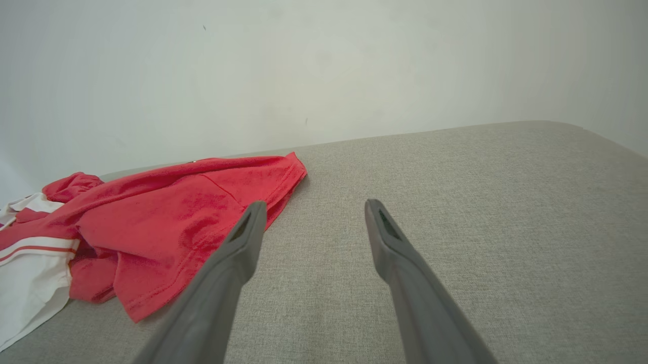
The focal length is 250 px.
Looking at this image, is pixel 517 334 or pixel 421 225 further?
pixel 421 225

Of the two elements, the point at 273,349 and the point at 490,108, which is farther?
the point at 490,108

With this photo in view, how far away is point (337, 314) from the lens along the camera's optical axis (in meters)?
0.18

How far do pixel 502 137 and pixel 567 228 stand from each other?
20.4 cm

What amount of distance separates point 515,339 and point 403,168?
8.46 inches

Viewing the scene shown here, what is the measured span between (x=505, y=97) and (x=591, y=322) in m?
0.55

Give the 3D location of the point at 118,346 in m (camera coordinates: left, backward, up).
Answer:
(0.169, -0.192, -0.118)

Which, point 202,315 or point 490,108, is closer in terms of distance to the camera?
point 202,315

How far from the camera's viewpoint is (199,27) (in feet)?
1.77

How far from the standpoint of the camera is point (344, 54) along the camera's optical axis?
536 mm

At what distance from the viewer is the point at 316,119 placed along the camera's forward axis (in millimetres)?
620

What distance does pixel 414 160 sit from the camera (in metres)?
0.34

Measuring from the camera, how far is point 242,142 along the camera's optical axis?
26.73 inches

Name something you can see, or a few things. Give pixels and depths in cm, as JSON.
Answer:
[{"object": "garment", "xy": [177, 218], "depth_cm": 23.8}]

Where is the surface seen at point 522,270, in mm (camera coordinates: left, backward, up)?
(-146, -181, -52)

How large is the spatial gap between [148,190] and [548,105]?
2.502 ft

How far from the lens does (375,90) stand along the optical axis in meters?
0.57

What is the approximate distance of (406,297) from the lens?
0.227 ft
